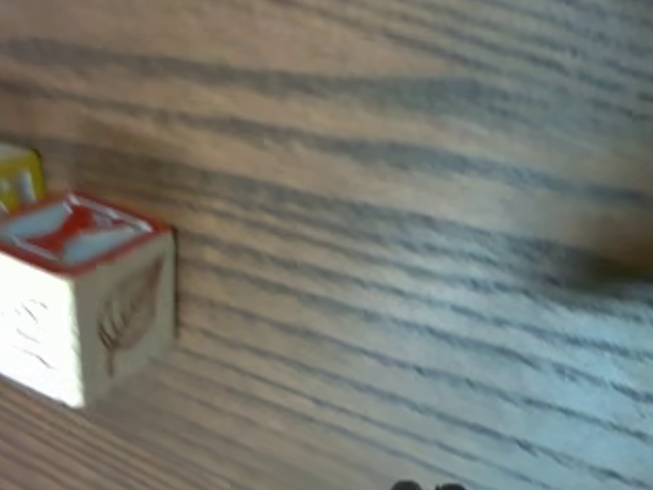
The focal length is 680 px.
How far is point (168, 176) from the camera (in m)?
0.142
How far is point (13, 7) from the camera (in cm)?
14.0
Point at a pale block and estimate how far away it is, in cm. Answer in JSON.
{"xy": [65, 264], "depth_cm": 12.6}
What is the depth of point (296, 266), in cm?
13.9
